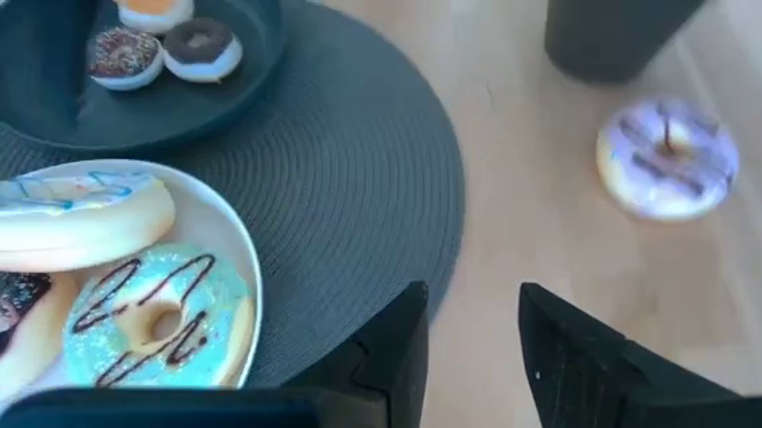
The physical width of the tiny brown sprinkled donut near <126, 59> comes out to 4.6 cm.
